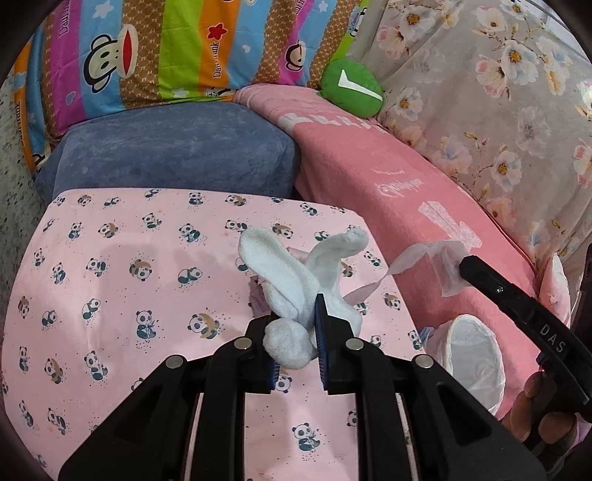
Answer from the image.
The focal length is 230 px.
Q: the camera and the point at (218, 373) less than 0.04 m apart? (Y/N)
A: N
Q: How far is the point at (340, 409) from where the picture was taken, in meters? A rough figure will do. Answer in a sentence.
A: That's 0.21 m.
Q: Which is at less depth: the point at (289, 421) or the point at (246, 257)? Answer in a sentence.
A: That would be the point at (246, 257).
